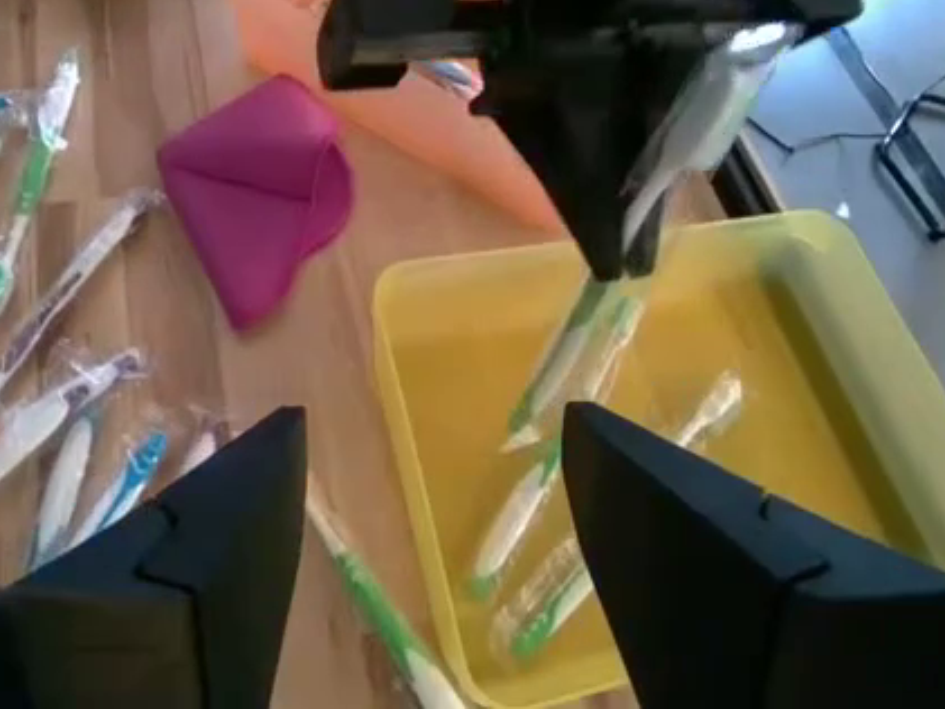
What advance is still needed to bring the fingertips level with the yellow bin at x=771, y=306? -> about 29.1 centimetres
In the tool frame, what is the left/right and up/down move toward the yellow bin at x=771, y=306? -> right: 21.4 centimetres / down: 9.0 centimetres
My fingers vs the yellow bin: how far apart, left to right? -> right: 21.4 centimetres
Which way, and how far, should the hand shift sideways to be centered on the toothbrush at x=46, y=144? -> left: 19.9 centimetres
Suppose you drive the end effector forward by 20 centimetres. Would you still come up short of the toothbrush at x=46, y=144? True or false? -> true
